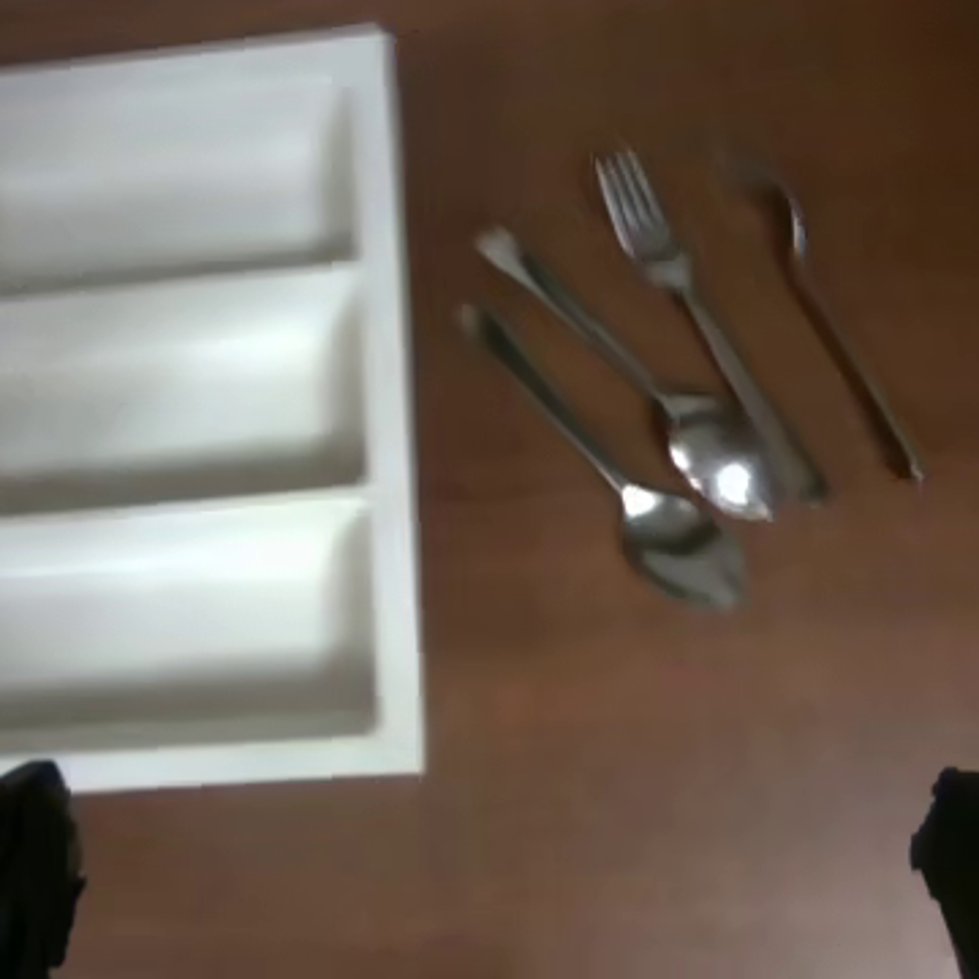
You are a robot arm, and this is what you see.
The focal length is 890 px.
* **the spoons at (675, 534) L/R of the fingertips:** Right
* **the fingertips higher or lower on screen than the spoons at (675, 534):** Lower
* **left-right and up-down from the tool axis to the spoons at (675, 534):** 8.0 cm to the right, 11.9 cm down
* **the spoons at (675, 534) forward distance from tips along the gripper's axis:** 29.2 cm
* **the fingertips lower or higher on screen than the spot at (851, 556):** Lower
